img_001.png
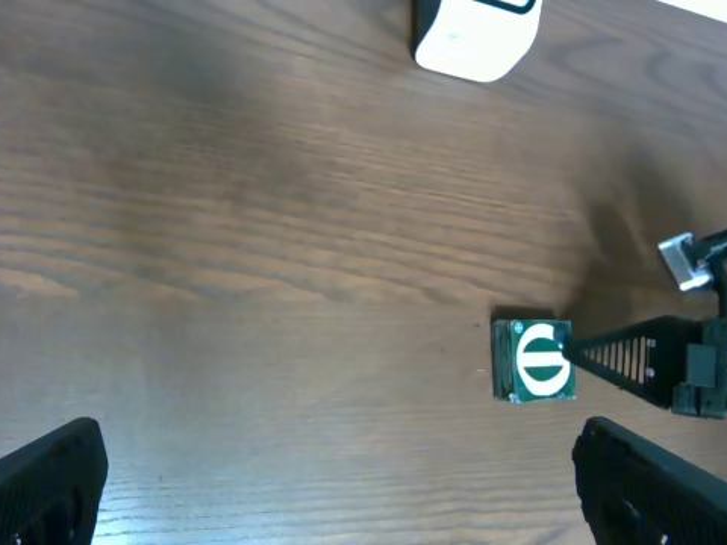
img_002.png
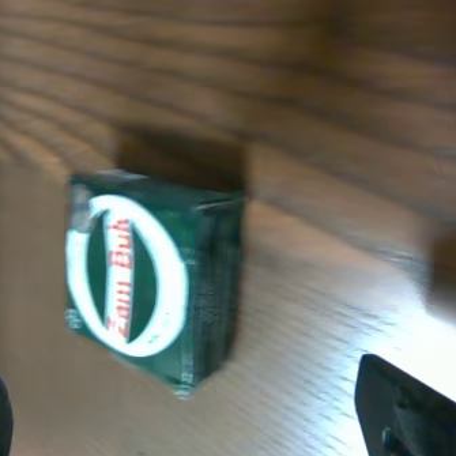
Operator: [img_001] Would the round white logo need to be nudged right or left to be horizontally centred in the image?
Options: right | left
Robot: left
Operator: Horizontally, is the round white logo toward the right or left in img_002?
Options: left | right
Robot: left
